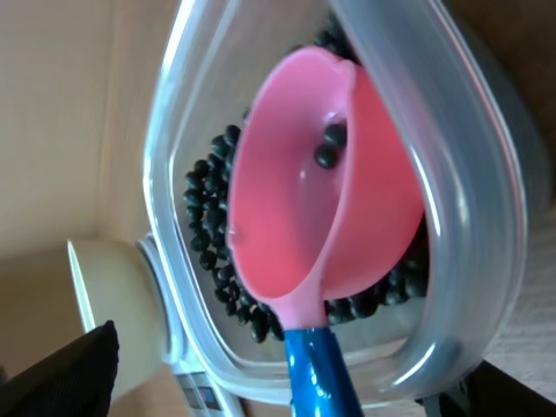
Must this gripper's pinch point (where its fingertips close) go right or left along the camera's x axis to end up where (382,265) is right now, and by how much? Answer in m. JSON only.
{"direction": "right", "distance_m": 0.030}

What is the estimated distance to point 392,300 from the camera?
4.69 inches

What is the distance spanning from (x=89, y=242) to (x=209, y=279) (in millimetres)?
231

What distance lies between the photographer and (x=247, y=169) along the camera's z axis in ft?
0.446

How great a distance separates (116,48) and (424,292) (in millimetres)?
487

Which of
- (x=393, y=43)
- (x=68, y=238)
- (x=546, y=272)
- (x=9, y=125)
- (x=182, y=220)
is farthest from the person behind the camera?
(x=68, y=238)

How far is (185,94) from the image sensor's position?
140 millimetres

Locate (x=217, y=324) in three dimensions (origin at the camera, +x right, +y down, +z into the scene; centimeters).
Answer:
(-2.8, 5.4, 17.3)

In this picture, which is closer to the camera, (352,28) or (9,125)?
(352,28)

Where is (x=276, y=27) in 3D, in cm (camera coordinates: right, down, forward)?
(-0.1, -5.9, 12.2)

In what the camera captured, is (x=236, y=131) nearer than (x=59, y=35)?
Yes

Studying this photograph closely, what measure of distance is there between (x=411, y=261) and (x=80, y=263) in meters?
0.304

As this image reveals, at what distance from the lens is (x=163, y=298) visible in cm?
35.4

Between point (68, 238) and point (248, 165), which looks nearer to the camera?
point (248, 165)

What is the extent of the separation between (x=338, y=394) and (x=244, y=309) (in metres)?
0.094

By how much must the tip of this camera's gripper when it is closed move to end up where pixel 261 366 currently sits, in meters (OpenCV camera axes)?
(-0.004, 0.025, 0.045)

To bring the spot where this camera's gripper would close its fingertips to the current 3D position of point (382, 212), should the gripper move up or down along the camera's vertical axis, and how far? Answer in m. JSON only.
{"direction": "up", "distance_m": 0.034}

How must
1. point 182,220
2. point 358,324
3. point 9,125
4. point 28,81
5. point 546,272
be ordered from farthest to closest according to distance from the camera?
point 9,125, point 28,81, point 182,220, point 358,324, point 546,272

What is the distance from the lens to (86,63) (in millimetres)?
495

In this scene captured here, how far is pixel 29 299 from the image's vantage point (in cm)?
99.7

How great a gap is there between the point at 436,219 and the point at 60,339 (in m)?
1.177

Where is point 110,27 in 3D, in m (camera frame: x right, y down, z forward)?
(-0.208, -0.225, 0.457)

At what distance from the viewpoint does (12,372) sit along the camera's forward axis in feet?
3.033

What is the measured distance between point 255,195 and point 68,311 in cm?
110.3

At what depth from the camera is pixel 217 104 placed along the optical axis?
0.150m

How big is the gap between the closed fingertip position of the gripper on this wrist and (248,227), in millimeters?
50

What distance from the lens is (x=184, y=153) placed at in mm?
174
